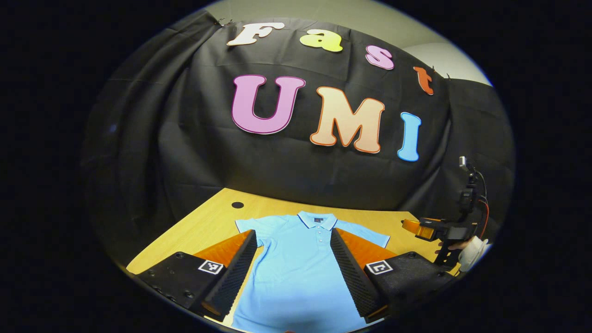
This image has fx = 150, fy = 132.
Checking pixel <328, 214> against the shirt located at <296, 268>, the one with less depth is the shirt located at <296, 268>.
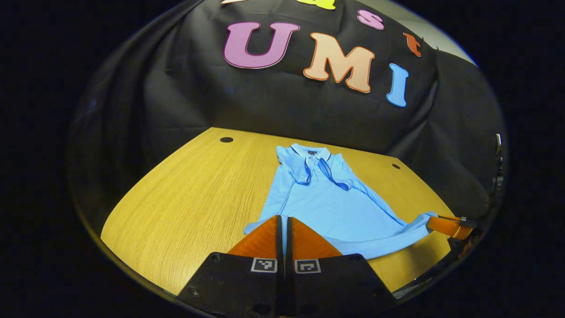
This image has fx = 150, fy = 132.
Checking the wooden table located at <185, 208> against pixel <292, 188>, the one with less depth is the wooden table located at <185, 208>.
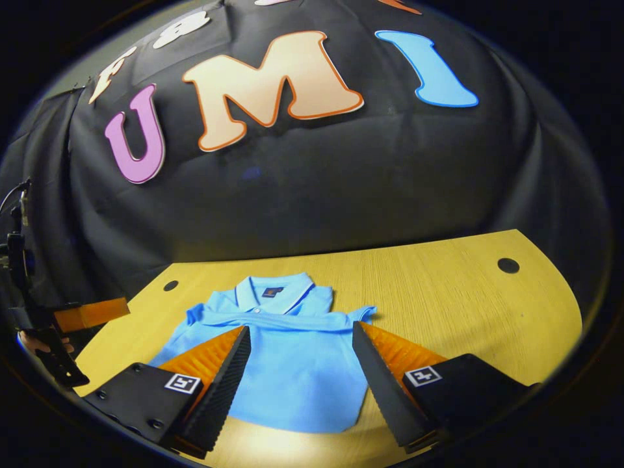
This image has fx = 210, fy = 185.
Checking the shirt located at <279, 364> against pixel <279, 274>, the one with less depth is the shirt located at <279, 364>.
